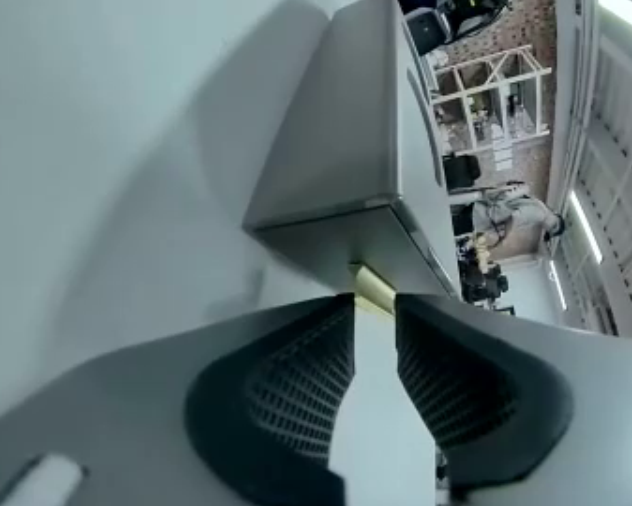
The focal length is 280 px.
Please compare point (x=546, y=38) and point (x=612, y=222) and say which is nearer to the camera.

Point (x=546, y=38).

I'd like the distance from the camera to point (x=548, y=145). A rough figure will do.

About 3.2 m.

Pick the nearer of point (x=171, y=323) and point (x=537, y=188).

Point (x=171, y=323).

